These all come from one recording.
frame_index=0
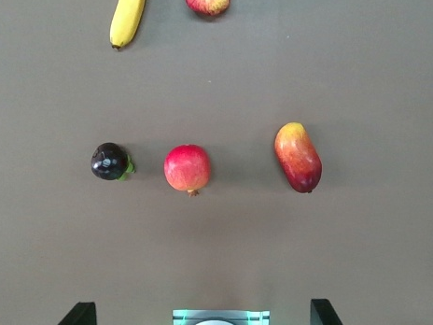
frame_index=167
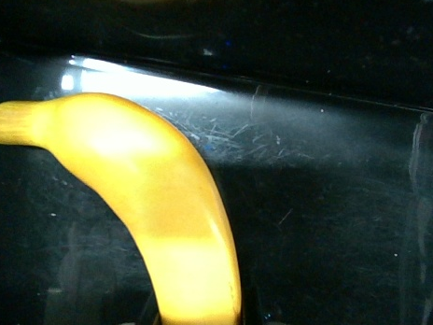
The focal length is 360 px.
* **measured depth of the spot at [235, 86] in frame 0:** 60.3cm
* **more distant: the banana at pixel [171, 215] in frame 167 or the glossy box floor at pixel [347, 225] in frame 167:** The glossy box floor
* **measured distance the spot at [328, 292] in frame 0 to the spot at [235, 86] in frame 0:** 43.0cm
